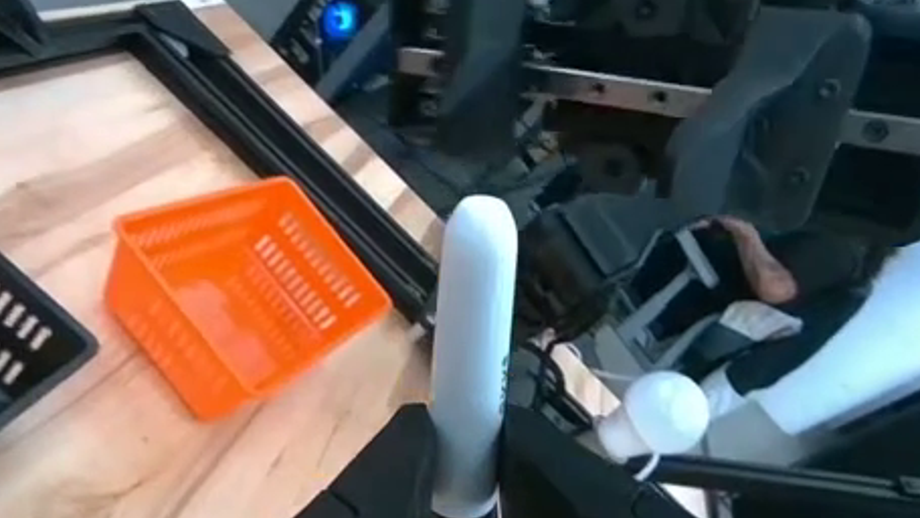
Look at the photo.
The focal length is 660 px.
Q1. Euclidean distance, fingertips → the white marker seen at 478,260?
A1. 0.035 metres

